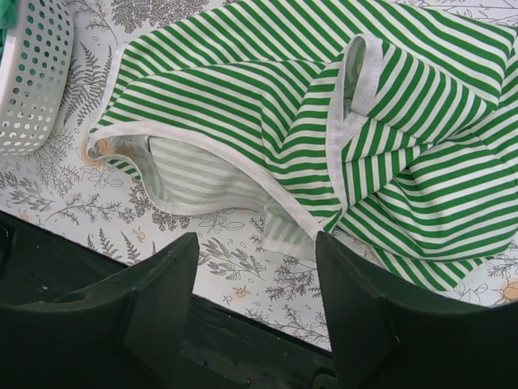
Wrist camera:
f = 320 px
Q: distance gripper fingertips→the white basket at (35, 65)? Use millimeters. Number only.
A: 324
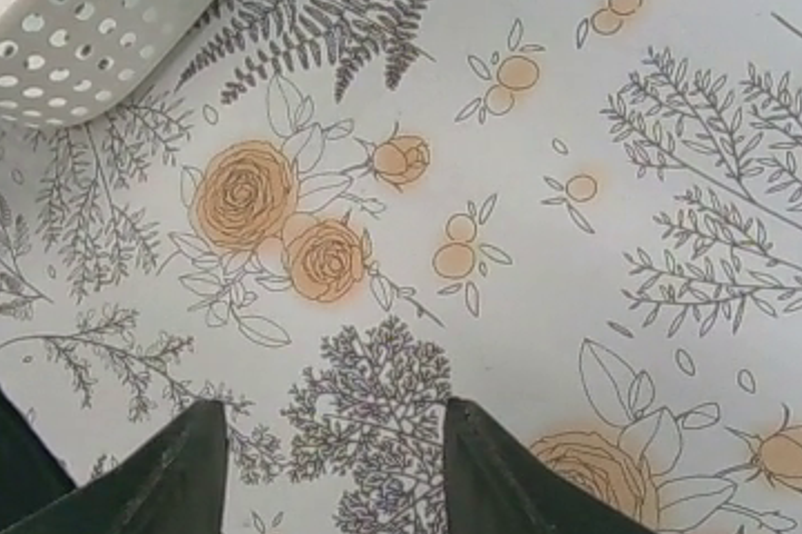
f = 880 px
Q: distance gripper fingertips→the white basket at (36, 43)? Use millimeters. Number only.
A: 179
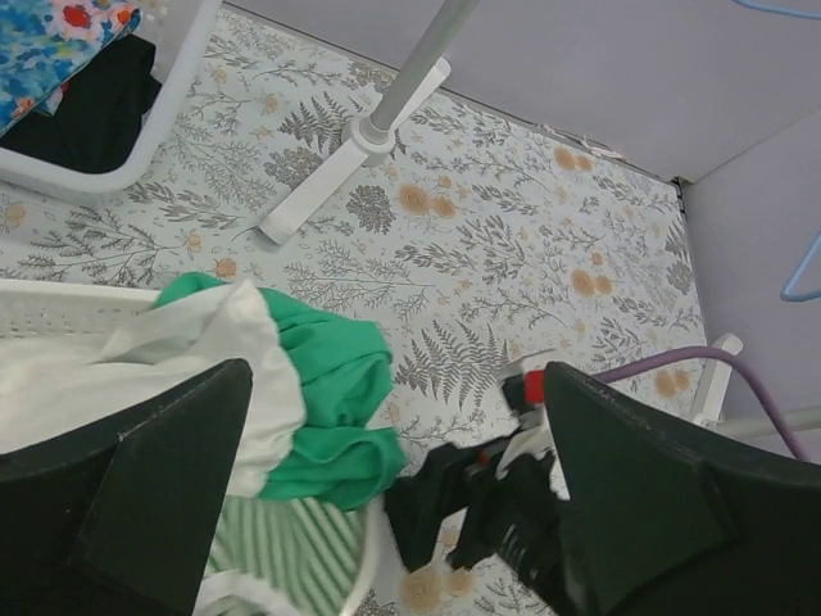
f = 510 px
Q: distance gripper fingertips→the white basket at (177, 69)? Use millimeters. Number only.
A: 371
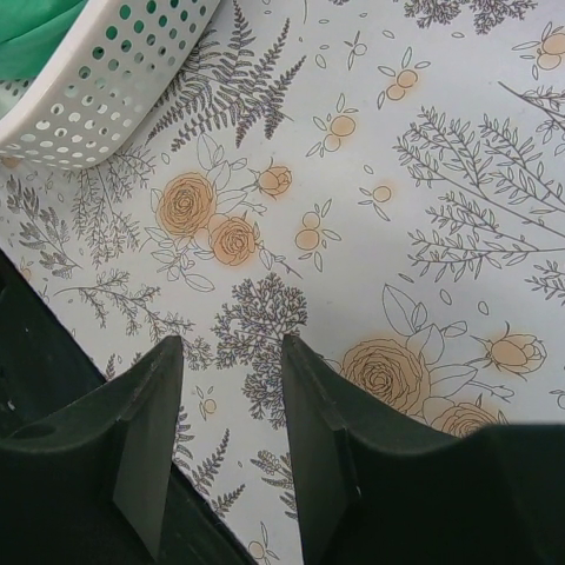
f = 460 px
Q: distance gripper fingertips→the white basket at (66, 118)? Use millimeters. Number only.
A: 166
